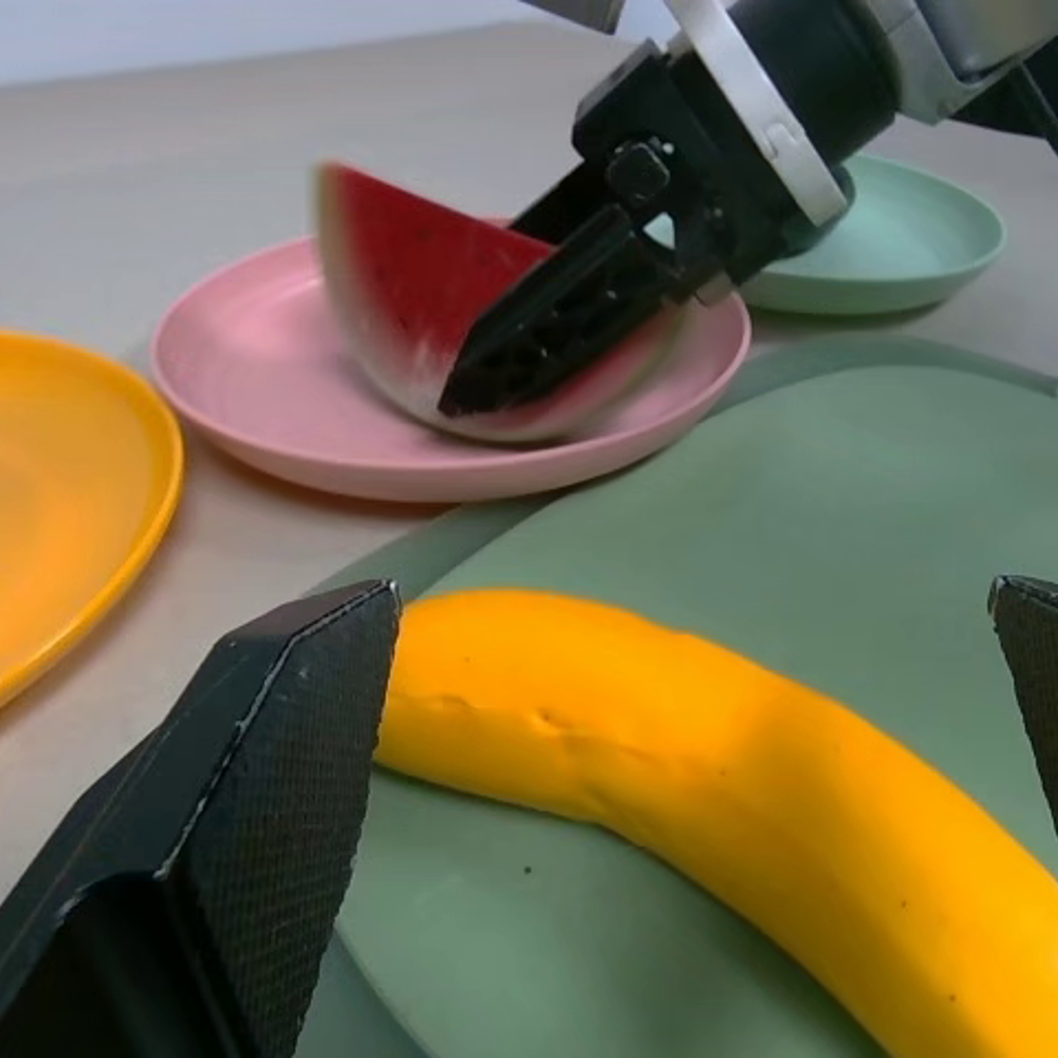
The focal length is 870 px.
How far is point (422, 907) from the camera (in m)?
0.153
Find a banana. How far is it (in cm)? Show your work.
Pixel: (578, 710)
Endpoints: (739, 910), (851, 713)
Size in the image = sqrt((851 - 739)^2 + (910 - 713)^2) = 227 px
Real size: about 3.8 cm
Depth = focal length * real size / size in the image = 870 * 3.8 / 227 = 14.6 cm
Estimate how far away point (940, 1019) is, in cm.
11.6
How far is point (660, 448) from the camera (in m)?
0.272
